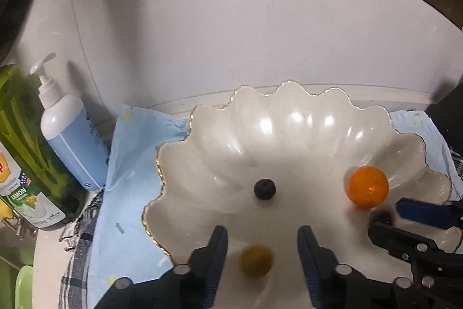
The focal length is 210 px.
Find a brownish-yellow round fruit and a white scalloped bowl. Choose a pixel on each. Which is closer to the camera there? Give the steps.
Brownish-yellow round fruit: at (256, 260), depth ≈ 15.2 cm
White scalloped bowl: at (299, 140), depth ≈ 25.2 cm
Compare the depths: 15.2 < 25.2
Closer to the camera: brownish-yellow round fruit
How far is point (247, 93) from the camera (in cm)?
22.8
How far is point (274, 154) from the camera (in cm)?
24.4
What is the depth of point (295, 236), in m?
0.188
